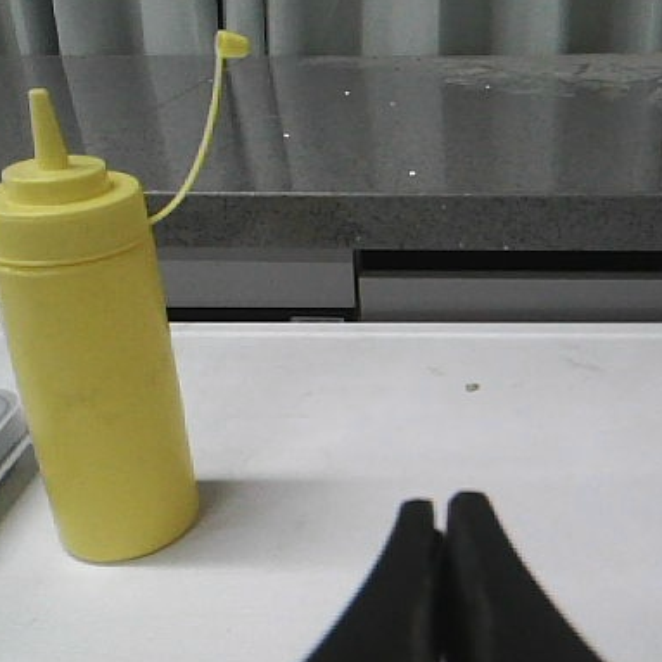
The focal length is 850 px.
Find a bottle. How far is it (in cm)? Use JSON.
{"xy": [70, 246], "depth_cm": 31.5}
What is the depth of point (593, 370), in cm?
53.5
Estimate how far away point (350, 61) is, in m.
1.065
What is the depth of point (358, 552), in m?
0.387
